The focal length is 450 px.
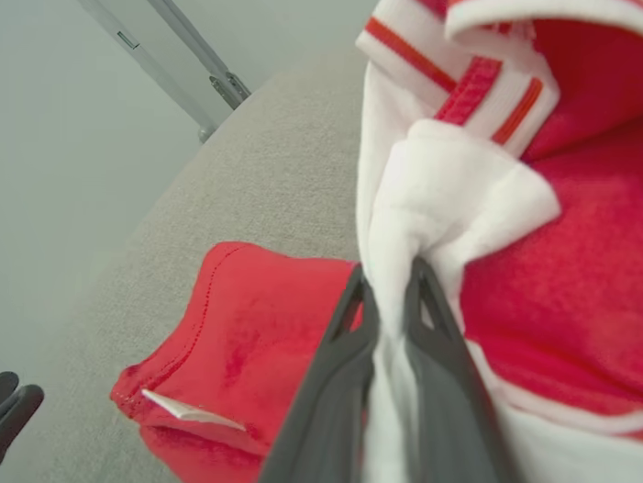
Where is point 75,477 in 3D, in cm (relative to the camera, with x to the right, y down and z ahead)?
(-14.6, 14.2, 28.6)

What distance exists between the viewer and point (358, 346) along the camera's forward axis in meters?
0.078

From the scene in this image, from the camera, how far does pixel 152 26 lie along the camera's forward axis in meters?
1.021

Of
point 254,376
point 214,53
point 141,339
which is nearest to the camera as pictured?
point 254,376

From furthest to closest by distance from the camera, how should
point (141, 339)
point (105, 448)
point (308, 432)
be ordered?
point (141, 339) → point (105, 448) → point (308, 432)

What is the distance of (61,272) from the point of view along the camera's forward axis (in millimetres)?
802

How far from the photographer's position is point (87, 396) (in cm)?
32.5

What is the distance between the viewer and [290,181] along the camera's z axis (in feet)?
1.089

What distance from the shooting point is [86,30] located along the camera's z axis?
809 millimetres

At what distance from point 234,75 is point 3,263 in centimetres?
69.5

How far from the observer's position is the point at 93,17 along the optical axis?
0.816 m

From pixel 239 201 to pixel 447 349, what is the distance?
30.2 centimetres

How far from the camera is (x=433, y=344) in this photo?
74 millimetres

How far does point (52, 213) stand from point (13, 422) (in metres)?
0.674

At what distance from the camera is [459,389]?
0.216 ft

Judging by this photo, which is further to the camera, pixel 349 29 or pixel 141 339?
pixel 349 29

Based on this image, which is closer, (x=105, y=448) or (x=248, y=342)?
(x=248, y=342)

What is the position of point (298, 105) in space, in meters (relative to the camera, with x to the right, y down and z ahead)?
(-0.020, -0.126, 0.424)

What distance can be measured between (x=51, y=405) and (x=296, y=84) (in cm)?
35.2

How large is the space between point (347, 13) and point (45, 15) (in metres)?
0.497

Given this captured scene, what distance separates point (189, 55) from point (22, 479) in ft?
3.232

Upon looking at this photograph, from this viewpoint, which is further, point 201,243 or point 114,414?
point 201,243

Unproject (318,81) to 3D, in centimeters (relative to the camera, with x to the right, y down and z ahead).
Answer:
(-0.2, -15.4, 43.8)
